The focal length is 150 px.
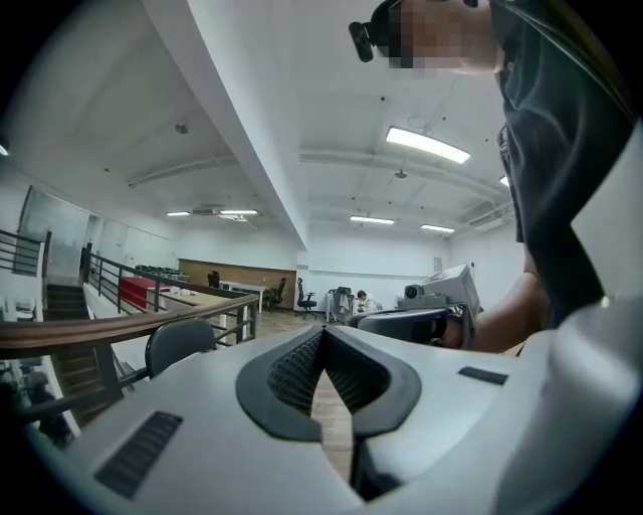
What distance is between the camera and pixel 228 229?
5.13 m

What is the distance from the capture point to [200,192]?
3526 millimetres

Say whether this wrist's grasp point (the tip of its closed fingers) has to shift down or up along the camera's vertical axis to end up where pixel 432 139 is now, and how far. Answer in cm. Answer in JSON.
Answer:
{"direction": "up", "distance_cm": 137.9}

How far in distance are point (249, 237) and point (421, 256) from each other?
6.48m

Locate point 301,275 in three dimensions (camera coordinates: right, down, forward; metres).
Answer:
(-0.723, 0.700, 5.007)

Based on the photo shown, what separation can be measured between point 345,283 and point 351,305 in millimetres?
1562

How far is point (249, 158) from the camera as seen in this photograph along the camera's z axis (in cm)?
105.6

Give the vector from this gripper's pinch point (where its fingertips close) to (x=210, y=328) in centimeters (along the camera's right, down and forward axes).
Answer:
(-62.5, 35.3, 55.7)

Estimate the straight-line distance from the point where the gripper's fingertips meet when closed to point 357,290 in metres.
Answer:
5.22

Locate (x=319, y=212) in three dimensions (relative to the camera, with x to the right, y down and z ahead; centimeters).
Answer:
(-11.3, -135.4, 482.4)

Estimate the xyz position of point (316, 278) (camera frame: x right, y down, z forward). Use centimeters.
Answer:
(-22.1, 81.5, 510.8)

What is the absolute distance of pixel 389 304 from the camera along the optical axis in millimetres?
5000

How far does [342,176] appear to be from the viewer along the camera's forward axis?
3185 mm

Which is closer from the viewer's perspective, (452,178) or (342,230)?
(452,178)

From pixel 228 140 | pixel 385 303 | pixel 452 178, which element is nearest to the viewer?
pixel 228 140

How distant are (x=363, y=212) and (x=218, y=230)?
5259mm

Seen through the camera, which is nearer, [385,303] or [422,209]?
[422,209]

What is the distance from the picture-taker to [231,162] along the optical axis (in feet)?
8.16

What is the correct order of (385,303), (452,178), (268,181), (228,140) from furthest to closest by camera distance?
(385,303), (452,178), (268,181), (228,140)

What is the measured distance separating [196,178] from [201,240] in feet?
9.78

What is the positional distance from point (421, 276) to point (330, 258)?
3.57 metres

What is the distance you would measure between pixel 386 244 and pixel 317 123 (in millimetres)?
4415

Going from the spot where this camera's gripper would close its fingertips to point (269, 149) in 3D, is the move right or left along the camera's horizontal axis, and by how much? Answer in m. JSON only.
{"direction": "left", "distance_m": 0.538}

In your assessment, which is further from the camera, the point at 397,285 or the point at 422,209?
the point at 397,285

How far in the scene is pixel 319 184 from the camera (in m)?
3.52

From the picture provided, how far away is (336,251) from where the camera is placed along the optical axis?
5194 millimetres

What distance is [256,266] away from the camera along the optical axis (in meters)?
5.06
